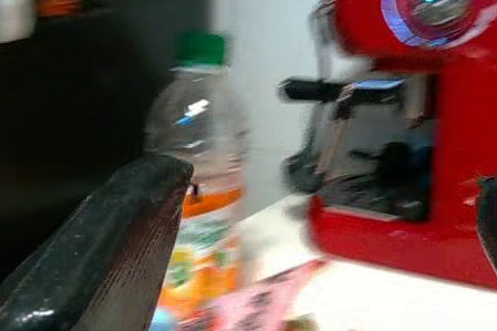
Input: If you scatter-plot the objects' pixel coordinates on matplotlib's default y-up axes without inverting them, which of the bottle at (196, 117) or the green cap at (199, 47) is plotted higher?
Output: The bottle
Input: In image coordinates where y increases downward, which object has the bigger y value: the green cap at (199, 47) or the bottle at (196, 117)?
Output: The bottle
